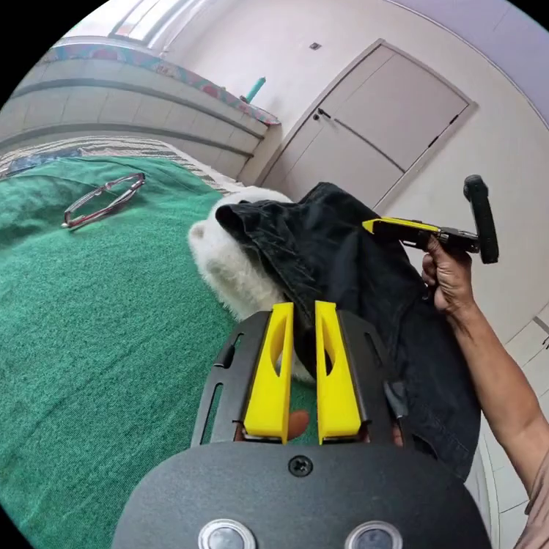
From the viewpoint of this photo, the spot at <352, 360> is 0.076 metres away.
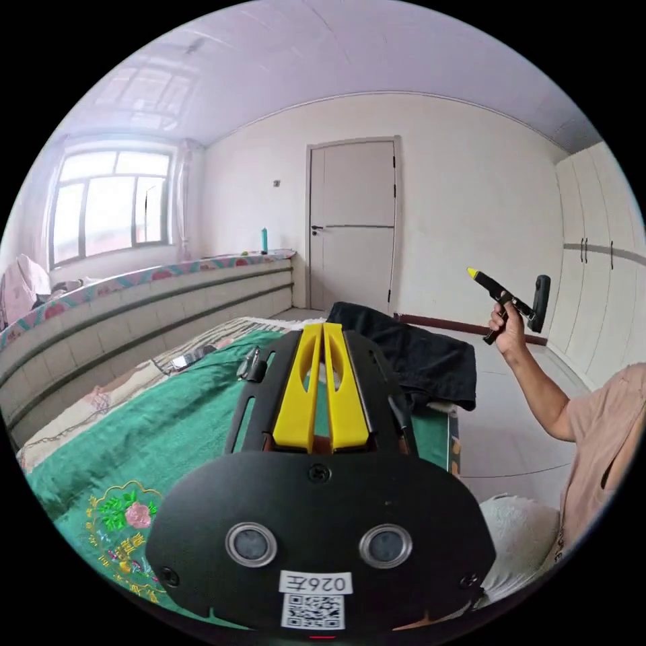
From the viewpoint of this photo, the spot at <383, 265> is 1.932 metres away.
